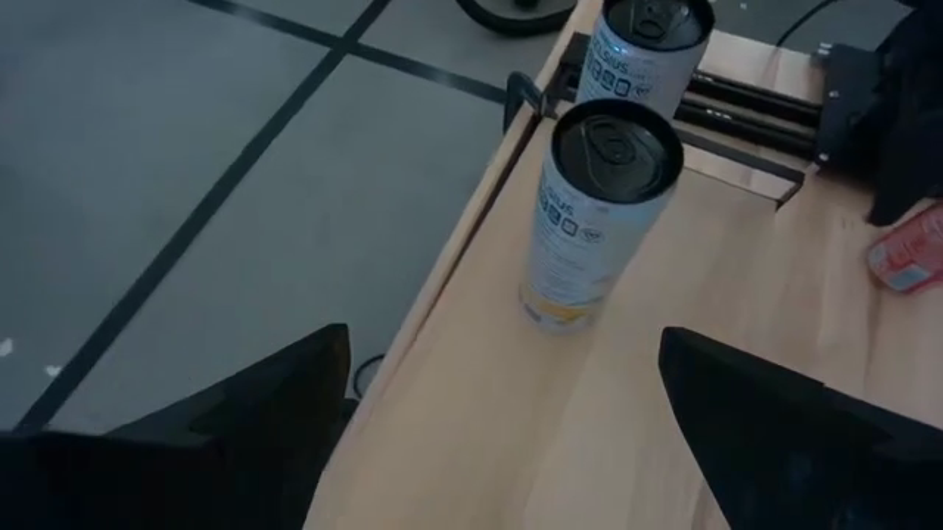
Is the white can at (591, 209) less than 23 cm from the gripper's fingertips? Answer: yes
